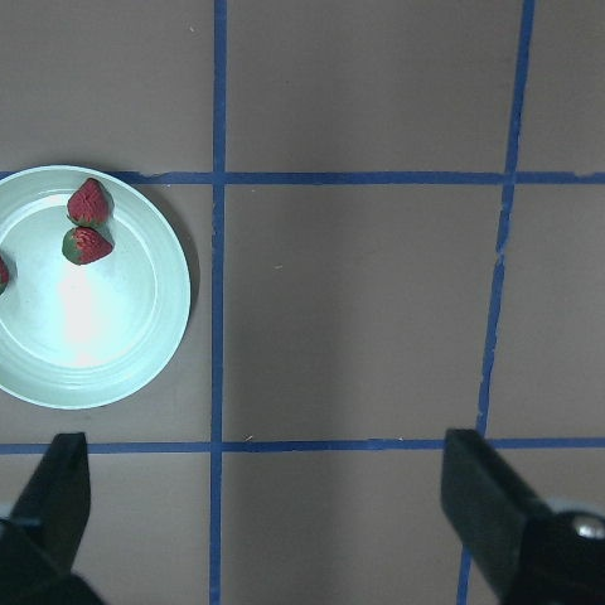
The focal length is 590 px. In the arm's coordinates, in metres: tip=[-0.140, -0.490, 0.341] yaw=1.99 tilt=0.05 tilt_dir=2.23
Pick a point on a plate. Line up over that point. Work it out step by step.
Plate: at (112, 354)
Spot straight below the gripper: (226, 267)
Offset right in the picture ≈ -0.098 m
Offset up in the picture ≈ -0.071 m
Picture right, in the arm's axes = (cos(yaw), sin(yaw)) = (cos(1.99), sin(1.99)) = (-0.407, 0.913)
Picture up, in the arm's axes = (-sin(yaw), cos(yaw)) = (-0.913, -0.407)
Move = offset right × picture right + offset up × picture up = -0.098 × (-0.407, 0.913) + (-0.071) × (-0.913, -0.407) = (0.105, -0.061) m
Target = tip + move = (-0.140, -0.490) + (0.105, -0.061) = (-0.035, -0.551) m
Distance to move = √(0.105² + (-0.061)²) = 0.121 m
Already lined up (within 0.02 m)? 0.121 ≥ 0.02, so no
